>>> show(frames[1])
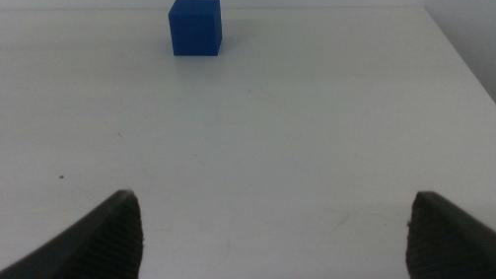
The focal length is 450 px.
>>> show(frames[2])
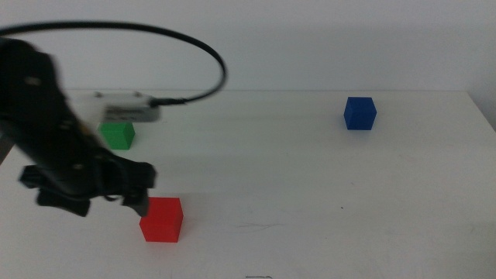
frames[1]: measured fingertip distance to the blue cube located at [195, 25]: 40.2 cm.
